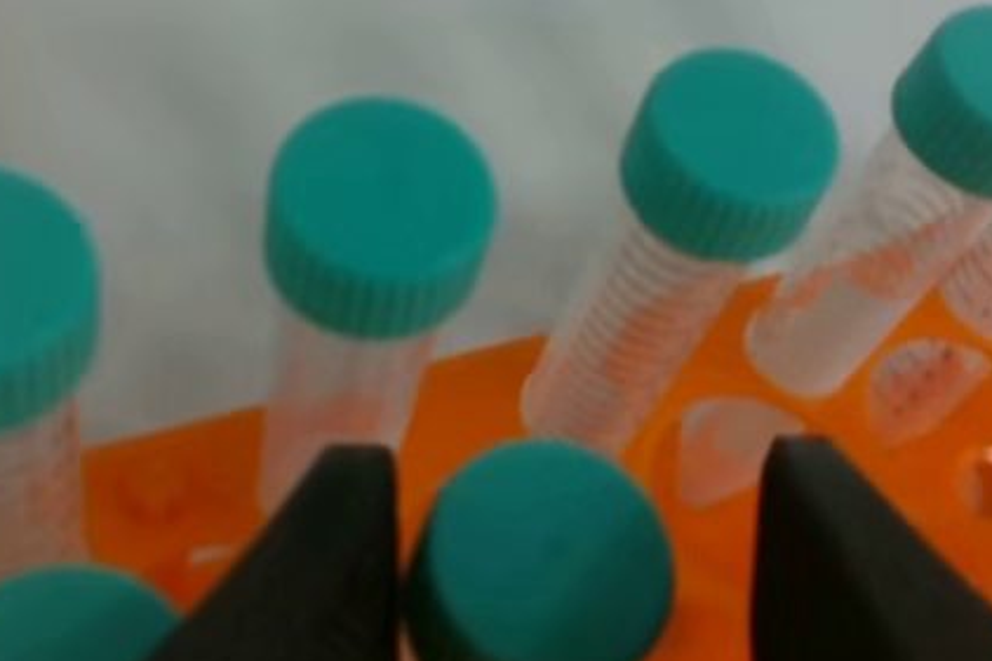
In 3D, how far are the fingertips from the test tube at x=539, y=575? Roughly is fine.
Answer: 2 cm in a straight line.
